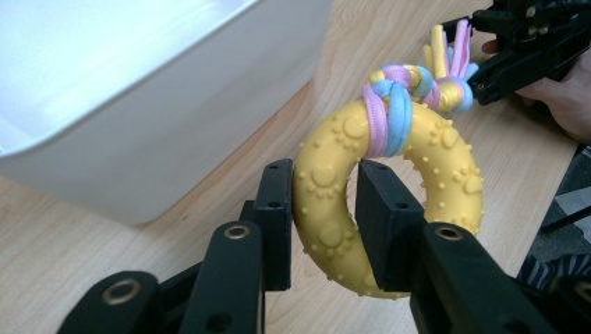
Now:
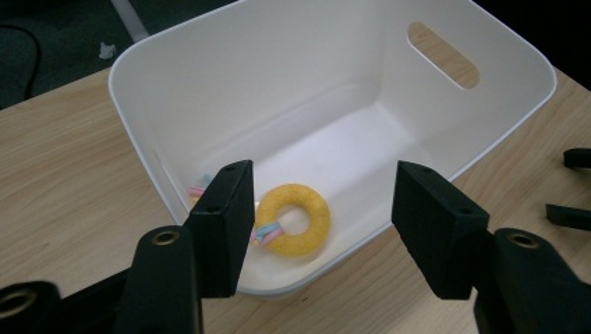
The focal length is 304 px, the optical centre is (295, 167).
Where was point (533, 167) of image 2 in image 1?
[405, 53]
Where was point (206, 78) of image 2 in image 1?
out of view
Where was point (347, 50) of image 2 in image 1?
out of view
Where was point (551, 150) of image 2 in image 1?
[422, 34]
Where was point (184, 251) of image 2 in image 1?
on the gripper
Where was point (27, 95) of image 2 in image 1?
out of view
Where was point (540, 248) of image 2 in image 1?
on the gripper
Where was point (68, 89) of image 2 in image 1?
out of view
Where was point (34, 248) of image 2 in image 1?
out of view
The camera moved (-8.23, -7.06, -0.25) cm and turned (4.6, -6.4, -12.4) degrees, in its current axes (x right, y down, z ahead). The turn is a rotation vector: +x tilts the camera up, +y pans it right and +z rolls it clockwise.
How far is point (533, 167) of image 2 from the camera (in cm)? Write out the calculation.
Match in image 1: (405, 53)
Lens distortion: small
Corrected for the turn = (405, 53) rotated by (-4.6, 6.4, 12.4) degrees = (462, 105)
Shift in x = 462 - 533 = -71 px
Pixels from centre = 462 - 295 = 167 px
Depth = (focal length * move right - pixels from centre * move ahead) / shift = (304 * (-8.23) - 167 * (-0.25)) / (-71) = (-2501.92 - (-41.75)) / (-71) = -2460.17 / (-71) = 34.7 cm
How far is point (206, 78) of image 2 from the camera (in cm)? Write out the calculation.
Match in image 1: out of view, so can't triangulate
Depth ~ 24.3 cm
